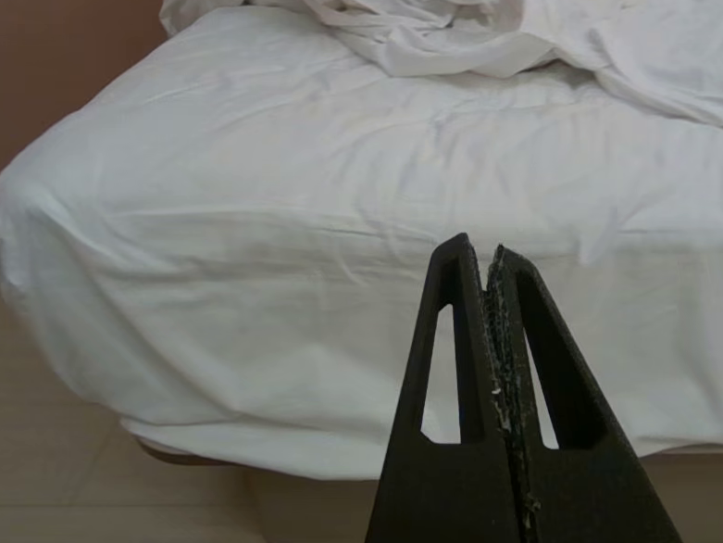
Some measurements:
Prompt: What is the depth value of the bare sheet at <403, 196>?
Response: Around 47.9 cm.

Prompt: How far is point <186, 89> from where the picture was taken?
Response: Around 63.4 cm.

Prompt: Farther one, the duvet at <635, 40> or point <13, 100>?
Response: Point <13, 100>.

Prompt: So how far away from us is point <200, 476> in this picture?
Response: Around 92.2 cm.

Prompt: what depth is point <143, 403> at
Response: Around 58.4 cm.

Prompt: Find the depth of point <436, 125>.
Response: Around 54.5 cm.

Prompt: Point <205, 384> is how far from the camera?
Response: Around 54.5 cm.

Prompt: Could you check if point <331, 393> is closer to the camera than 100 cm? Return a boolean.
Response: True

